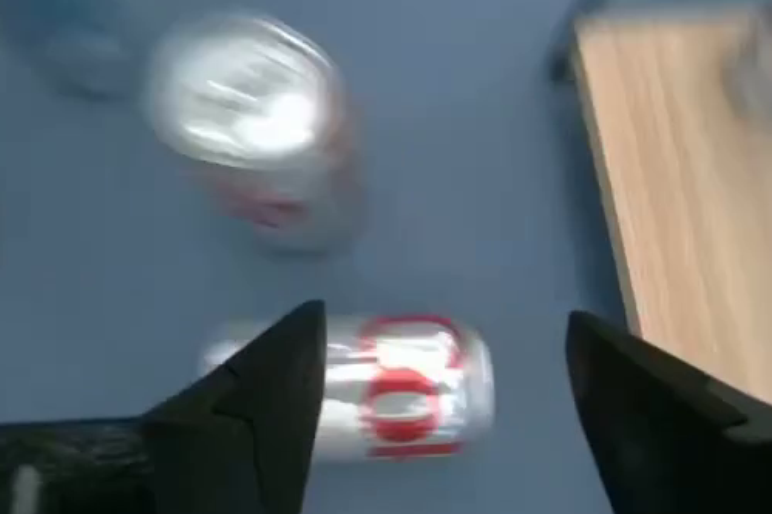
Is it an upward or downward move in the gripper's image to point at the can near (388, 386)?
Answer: down
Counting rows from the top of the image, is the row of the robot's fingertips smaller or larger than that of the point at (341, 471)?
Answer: Smaller
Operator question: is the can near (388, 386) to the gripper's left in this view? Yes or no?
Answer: Yes
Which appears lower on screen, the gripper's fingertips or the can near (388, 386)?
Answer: The can near (388, 386)
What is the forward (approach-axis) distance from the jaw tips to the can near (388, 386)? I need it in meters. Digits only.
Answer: 0.071
